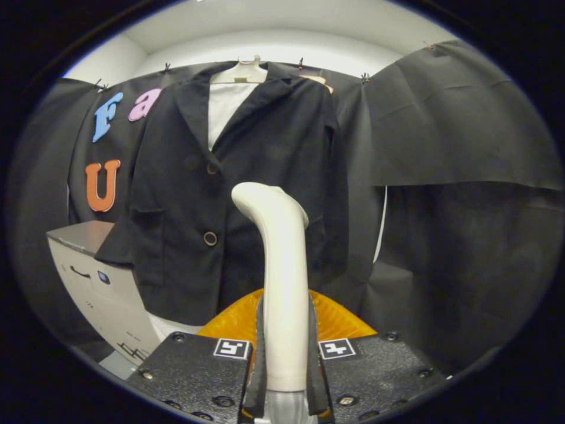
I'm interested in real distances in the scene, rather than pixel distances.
[request] Could you work out the distance between pixel 328,272 and pixel 172,118?
[reply] 49.0 centimeters
[request] which of pixel 319,177 and pixel 421,130 does the camera see from farther away
[reply] Pixel 421,130
[request] What depth does the camera see pixel 172,118 at?
[reply] 27.9 centimeters
[request] What's the depth to pixel 208,141?
[reply] 29.2 centimeters
[request] Give the depth of pixel 159,105 relative to the camera.
[reply] 29.7 centimeters
[request] closer one? pixel 328,272 / pixel 283,184
[reply] Pixel 283,184
[request] Pixel 283,184 is how far from pixel 208,141?
[reply] 16.1 centimeters
[request] Let me check the distance from pixel 159,105 to pixel 421,130.
[reply] 80.6 centimeters
